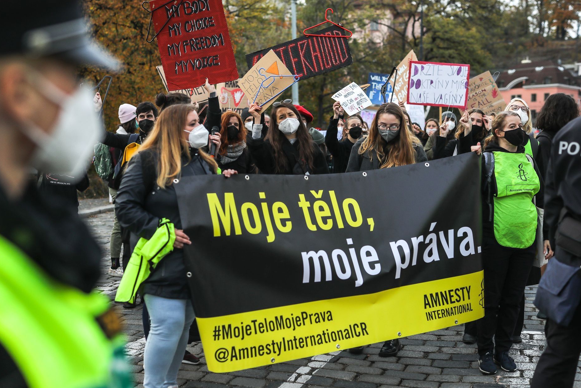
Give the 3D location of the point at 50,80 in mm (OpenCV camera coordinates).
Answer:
(-431, -203, 1109)

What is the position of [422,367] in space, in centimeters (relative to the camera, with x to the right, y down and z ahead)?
(102, 134, 476)

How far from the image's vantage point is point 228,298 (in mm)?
3845

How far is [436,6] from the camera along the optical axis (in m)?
38.4

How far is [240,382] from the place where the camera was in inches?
173

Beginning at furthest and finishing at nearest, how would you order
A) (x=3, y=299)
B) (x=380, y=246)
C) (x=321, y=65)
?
1. (x=321, y=65)
2. (x=380, y=246)
3. (x=3, y=299)

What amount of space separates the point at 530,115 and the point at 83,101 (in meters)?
6.86

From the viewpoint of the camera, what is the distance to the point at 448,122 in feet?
24.6

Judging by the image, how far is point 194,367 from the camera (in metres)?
4.75

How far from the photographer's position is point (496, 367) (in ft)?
15.3

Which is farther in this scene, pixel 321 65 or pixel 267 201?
pixel 321 65

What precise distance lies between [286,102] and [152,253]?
2.77 m

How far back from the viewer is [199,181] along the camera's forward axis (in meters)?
3.91

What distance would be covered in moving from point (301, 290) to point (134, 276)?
1.14 metres

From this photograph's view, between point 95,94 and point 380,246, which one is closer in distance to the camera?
point 380,246

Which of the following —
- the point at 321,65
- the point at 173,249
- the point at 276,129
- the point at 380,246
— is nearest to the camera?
the point at 173,249

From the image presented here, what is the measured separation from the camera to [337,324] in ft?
13.8

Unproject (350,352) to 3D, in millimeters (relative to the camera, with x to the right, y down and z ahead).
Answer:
(497, 1315, 5115)

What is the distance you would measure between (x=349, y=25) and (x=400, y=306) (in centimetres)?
3297

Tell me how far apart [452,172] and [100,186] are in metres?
15.4

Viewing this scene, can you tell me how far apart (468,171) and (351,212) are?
110 centimetres

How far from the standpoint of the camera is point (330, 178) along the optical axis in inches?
177

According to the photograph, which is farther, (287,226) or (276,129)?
(276,129)
